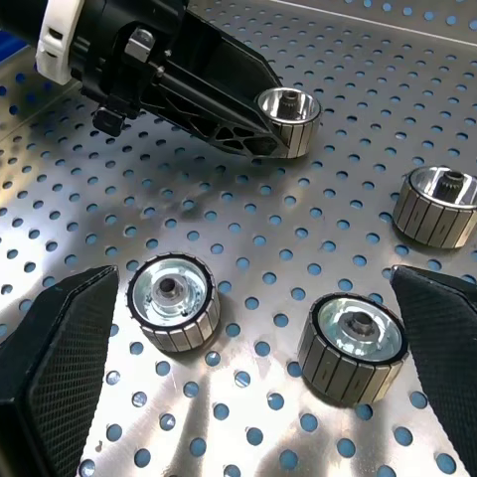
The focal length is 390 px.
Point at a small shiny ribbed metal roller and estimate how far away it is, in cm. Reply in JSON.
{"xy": [354, 345], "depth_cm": 13.5}
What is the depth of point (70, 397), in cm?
7.0
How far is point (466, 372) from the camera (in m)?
0.072
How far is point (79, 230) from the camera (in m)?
0.213
